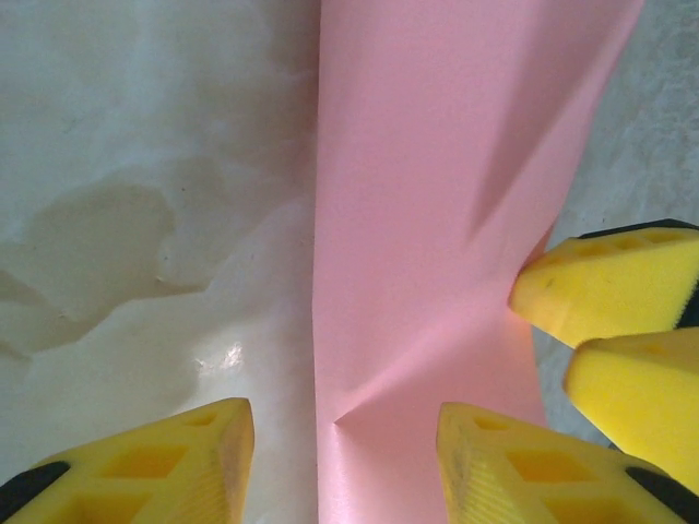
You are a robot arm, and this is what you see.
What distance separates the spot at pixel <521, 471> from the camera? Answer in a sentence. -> Along the camera's viewing axis, the spot at pixel <521, 471> is 0.071 metres out.
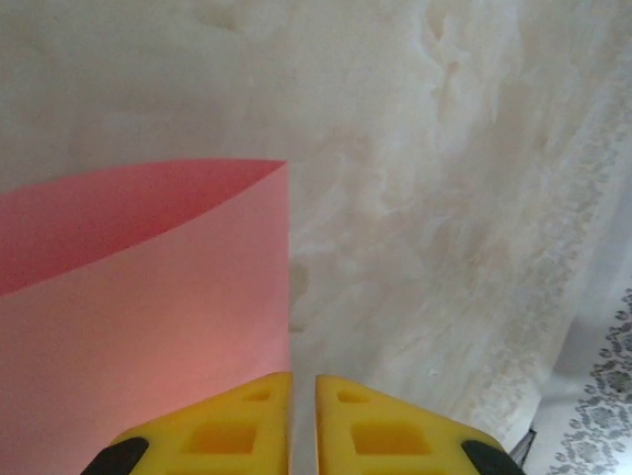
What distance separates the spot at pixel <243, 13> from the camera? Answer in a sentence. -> Along the camera's viewing axis, the spot at pixel <243, 13> is 0.093 metres out.
